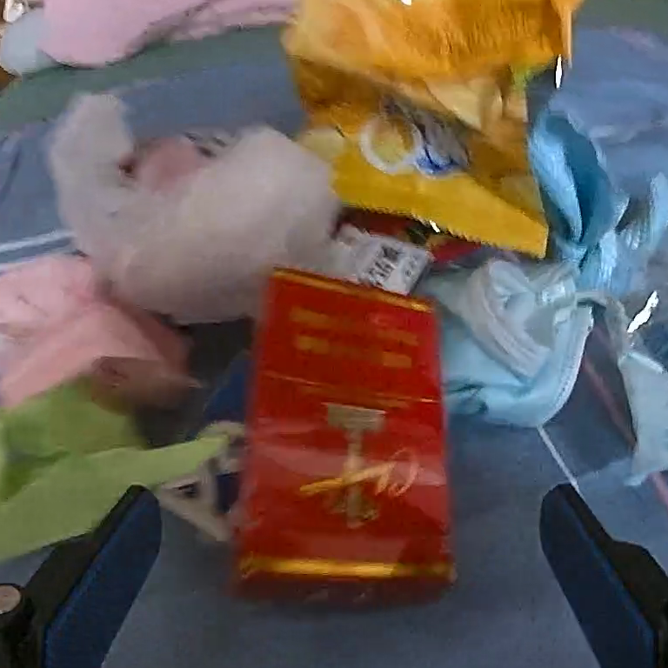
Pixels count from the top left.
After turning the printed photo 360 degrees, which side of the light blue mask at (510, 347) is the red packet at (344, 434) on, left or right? Left.
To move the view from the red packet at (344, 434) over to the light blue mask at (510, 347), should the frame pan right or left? Right.
